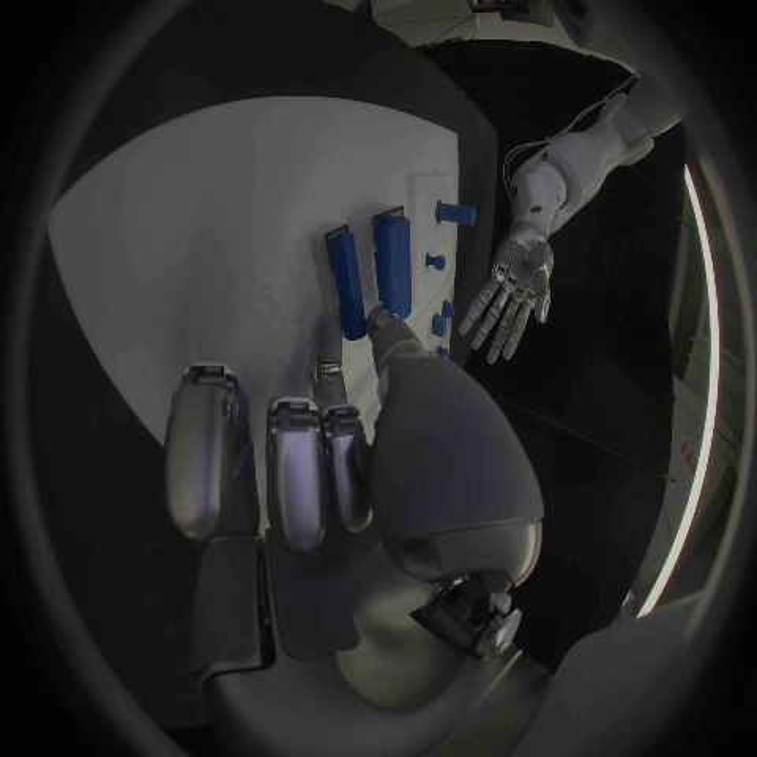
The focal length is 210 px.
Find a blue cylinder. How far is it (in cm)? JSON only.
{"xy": [393, 232], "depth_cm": 15.0}
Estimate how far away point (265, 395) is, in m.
0.135
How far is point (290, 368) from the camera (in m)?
0.148
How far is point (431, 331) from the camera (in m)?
0.343
